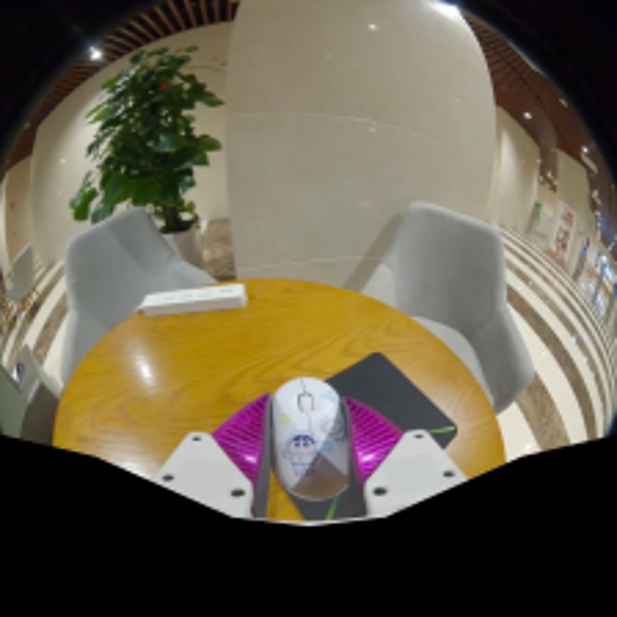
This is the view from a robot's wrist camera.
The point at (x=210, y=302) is 2.0 centimetres above the table.
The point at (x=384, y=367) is 0.0 centimetres above the table.
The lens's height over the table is 31.0 centimetres.
